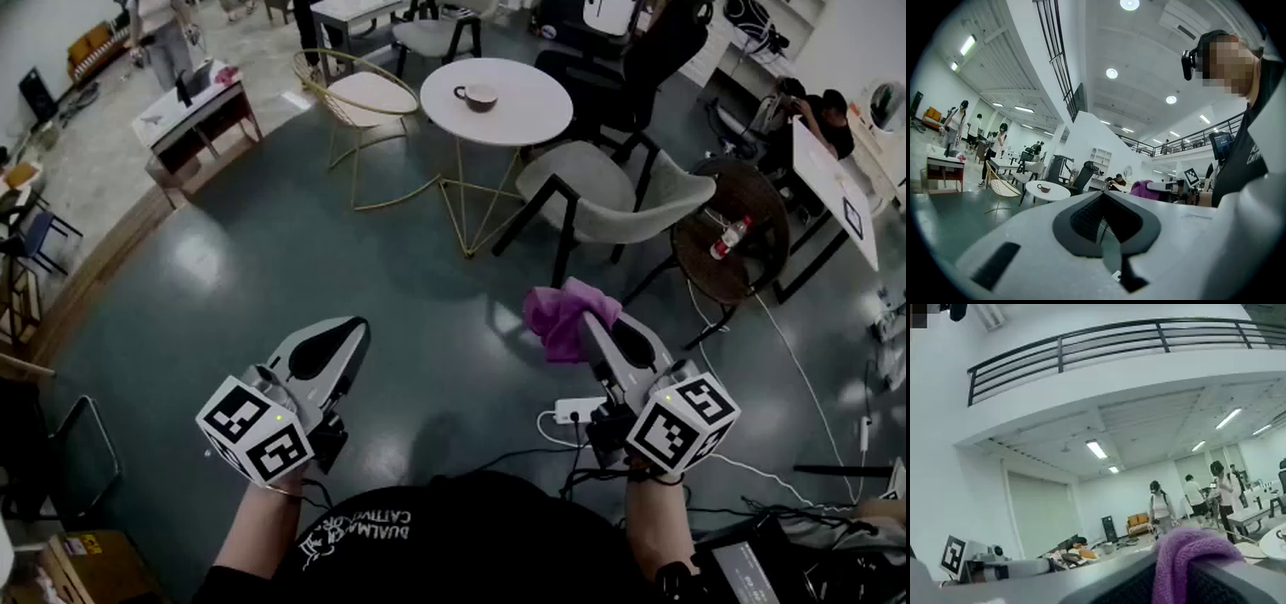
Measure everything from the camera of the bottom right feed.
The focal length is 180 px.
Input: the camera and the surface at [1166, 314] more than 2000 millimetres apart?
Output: Yes
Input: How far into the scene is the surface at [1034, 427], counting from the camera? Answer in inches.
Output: Around 129.2 inches
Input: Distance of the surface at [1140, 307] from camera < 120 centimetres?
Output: No
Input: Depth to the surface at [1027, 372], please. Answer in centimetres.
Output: Around 283.4 centimetres
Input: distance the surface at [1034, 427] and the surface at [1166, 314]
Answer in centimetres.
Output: Around 297.5 centimetres
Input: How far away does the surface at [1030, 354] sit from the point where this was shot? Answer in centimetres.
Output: Around 287.6 centimetres
